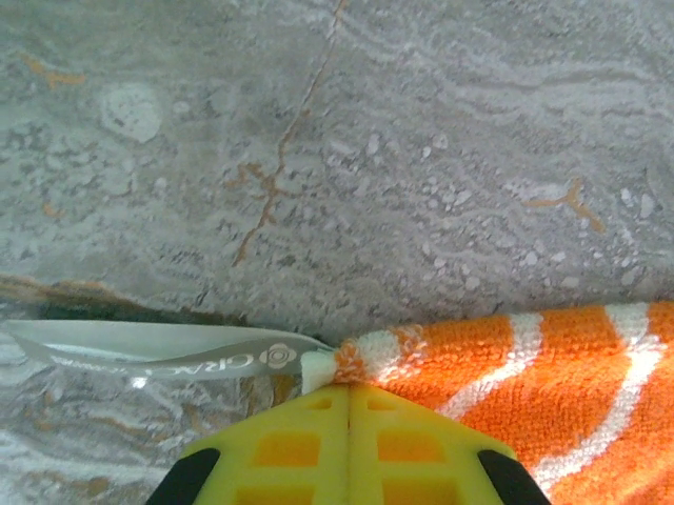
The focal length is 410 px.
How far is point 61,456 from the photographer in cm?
9.1

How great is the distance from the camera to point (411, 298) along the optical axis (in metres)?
0.092

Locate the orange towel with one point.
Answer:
[558, 368]

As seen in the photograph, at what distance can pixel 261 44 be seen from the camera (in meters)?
0.074

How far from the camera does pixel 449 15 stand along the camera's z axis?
3.01 inches

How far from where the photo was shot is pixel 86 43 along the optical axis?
0.070 meters

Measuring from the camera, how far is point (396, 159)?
0.271 ft

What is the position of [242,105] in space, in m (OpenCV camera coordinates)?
(-0.018, -0.027, 0.076)

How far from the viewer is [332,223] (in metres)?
0.085

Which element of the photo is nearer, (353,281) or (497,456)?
(497,456)

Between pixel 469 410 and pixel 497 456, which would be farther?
pixel 469 410

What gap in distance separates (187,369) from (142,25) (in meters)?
0.067

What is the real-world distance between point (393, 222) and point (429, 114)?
2.3 centimetres

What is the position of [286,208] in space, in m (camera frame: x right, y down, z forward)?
(-0.011, -0.009, 0.082)

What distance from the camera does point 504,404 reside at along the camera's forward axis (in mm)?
98

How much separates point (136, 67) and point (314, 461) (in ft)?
0.237

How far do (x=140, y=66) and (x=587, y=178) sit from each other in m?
0.092
